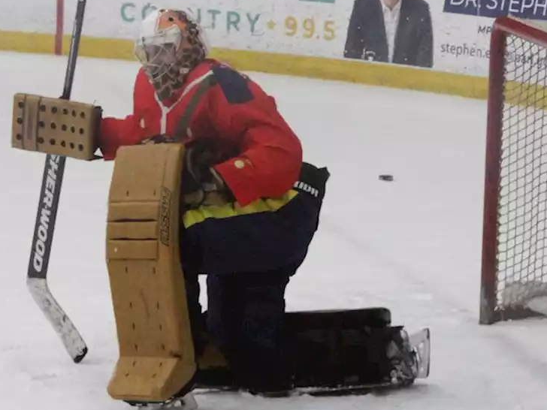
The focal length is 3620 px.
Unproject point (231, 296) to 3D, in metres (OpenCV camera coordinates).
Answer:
(-0.10, 0.22, 8.90)

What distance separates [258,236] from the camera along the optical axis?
8.36m

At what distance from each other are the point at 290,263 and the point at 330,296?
8.66 feet

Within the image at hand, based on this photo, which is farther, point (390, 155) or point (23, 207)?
point (390, 155)

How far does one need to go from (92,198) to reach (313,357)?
17.5 ft

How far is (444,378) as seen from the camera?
947 cm

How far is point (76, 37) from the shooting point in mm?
9055

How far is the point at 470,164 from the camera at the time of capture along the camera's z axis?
16.1m

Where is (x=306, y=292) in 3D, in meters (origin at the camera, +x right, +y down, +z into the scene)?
(0.10, 0.27, 11.31)

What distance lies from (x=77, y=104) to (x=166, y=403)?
31.1 inches

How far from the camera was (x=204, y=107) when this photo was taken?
8378 millimetres

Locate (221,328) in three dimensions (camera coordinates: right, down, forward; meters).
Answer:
(-0.13, 0.31, 9.02)

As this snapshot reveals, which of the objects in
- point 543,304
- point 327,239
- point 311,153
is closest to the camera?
point 543,304

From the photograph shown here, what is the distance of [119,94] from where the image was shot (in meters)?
19.4

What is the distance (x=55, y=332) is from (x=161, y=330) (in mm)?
1550

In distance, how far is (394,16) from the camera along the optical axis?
2028 centimetres

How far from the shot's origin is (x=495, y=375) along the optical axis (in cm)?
960

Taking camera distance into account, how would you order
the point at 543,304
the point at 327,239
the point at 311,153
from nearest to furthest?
the point at 543,304 < the point at 327,239 < the point at 311,153

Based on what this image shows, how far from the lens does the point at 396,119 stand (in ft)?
60.2

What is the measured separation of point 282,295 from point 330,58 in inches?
476

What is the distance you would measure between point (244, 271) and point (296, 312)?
669 millimetres

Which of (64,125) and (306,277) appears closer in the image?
(64,125)

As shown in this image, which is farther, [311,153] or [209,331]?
[311,153]
